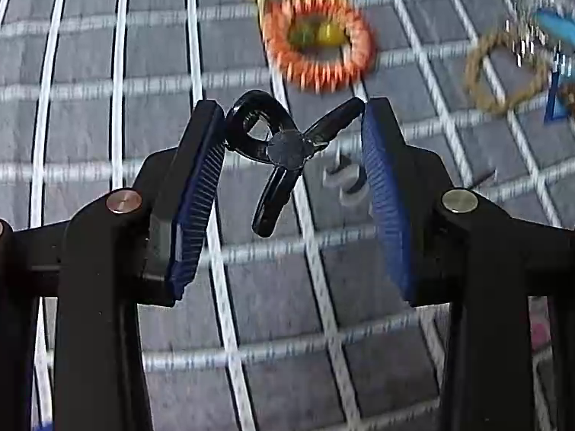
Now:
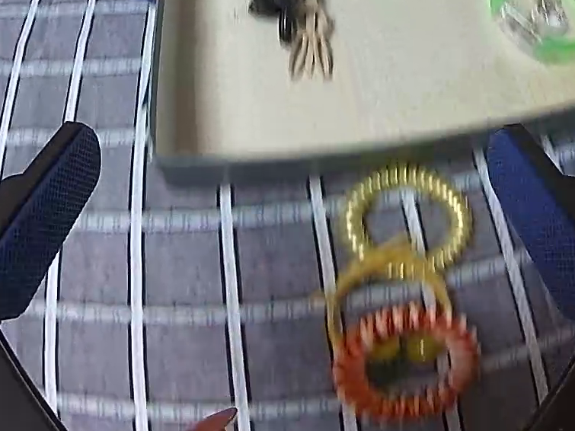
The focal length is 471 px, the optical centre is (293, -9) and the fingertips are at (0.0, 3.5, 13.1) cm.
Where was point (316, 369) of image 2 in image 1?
[252, 51]
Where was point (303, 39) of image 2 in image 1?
out of view
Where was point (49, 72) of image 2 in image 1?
out of view
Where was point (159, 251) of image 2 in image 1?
out of view
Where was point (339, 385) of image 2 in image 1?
[269, 53]
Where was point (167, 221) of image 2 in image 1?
out of view
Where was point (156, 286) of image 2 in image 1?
out of view
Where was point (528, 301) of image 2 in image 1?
[411, 22]
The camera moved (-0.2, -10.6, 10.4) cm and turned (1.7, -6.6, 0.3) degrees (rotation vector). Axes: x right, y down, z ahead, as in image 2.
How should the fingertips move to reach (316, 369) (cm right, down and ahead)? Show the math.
Match in image 1: (252, 51)
Lens distortion: too large to triangulate
Depth ≈ 13.6 cm
Right of the camera ≈ 0.9 cm
Down from the camera ≈ 14.3 cm
Offset = (right, down, depth) - fingertips = (0.9, 14.3, 13.6) - (0.0, 3.5, 13.1) = (0.9, 10.8, 0.5) cm
Would the fingertips close on that exact spot? no
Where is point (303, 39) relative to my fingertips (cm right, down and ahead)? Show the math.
Match in image 1: out of view, so can't triangulate
Depth ≈ 24.2 cm
Right of the camera = (x - centre x) * depth / focal length = (303 - 293) * 24.2 / 471 = 0.5 cm
Down from the camera = (y - centre y) * depth / focal length = (39 - (-9)) * 24.2 / 471 = 2.5 cm
Offset = (right, down, depth) - fingertips = (0.5, 2.5, 24.2) - (0.0, 3.5, 13.1) = (0.5, -1.0, 11.1) cm
Would the fingertips close on that exact spot? no
